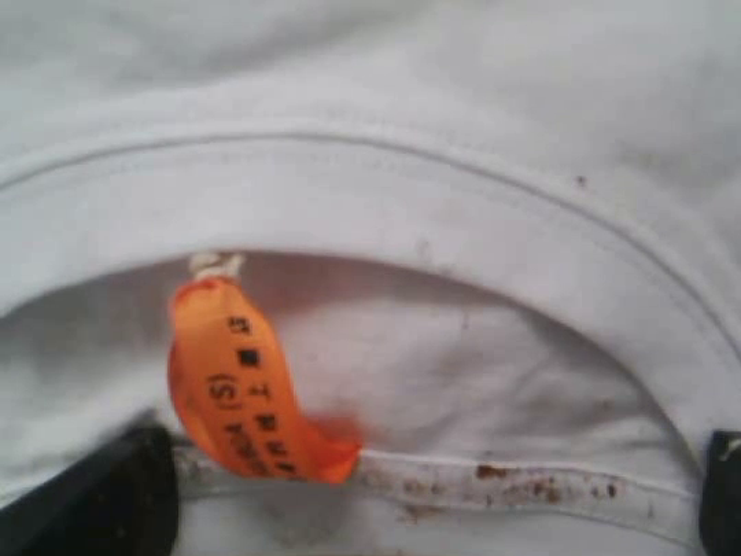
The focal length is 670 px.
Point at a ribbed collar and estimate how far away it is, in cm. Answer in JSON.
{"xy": [453, 207], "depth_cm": 10.8}
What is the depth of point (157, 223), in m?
0.106
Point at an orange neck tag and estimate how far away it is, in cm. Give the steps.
Pixel: (233, 385)
Opposite edges: (175, 292), (307, 481)
Apparent size = sqrt((307 - 175)^2 + (481 - 292)^2) = 231 px
True size: about 3.5 cm
Depth = focal length * true size / apparent size = 670 * 3.5 / 231 = 10.2 cm
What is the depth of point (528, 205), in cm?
10.9
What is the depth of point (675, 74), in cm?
10.8
